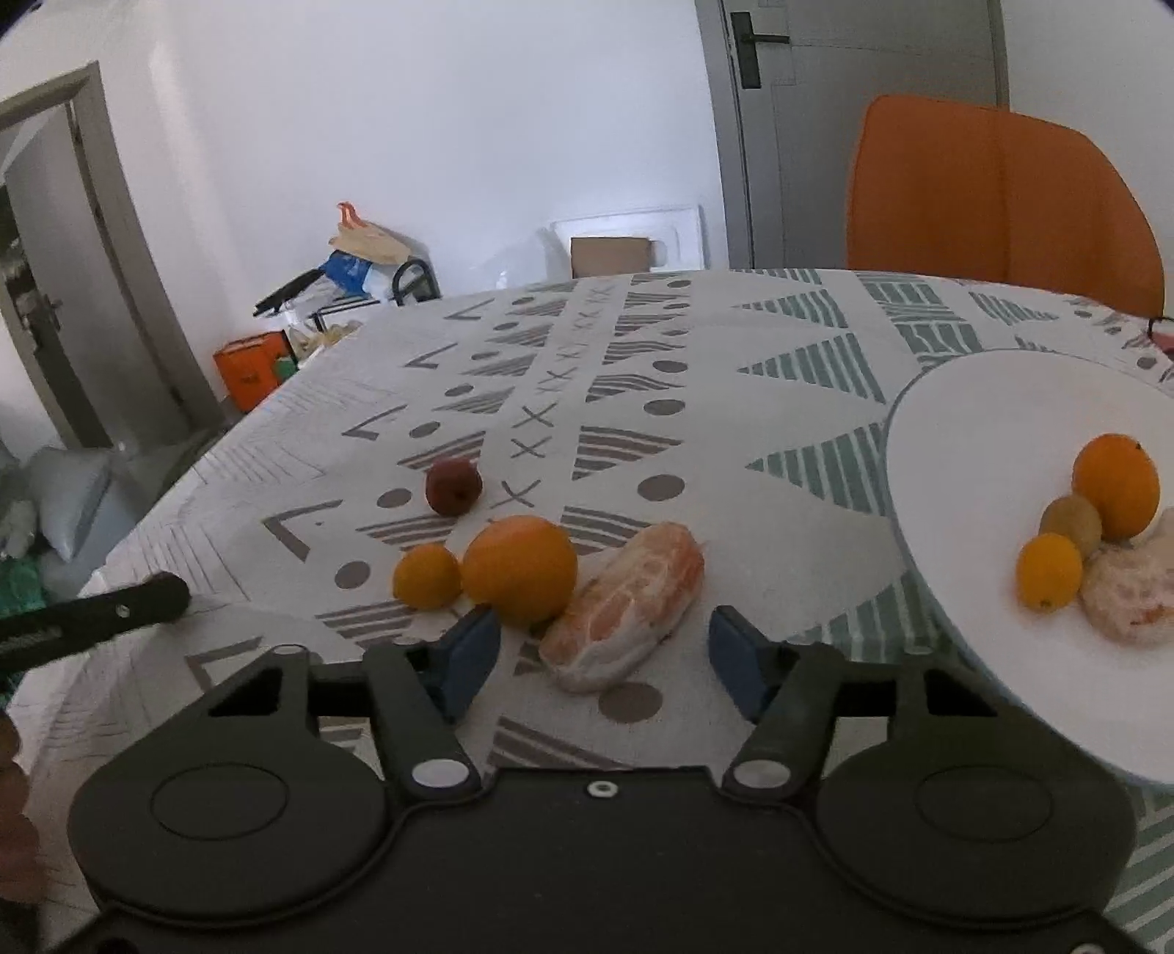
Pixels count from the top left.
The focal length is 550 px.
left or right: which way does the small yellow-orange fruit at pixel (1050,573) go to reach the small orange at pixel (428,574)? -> left
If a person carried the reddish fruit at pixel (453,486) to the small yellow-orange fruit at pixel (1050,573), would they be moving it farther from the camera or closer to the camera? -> closer
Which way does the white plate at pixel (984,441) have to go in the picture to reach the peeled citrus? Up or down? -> down
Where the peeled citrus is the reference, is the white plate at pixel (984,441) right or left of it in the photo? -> right
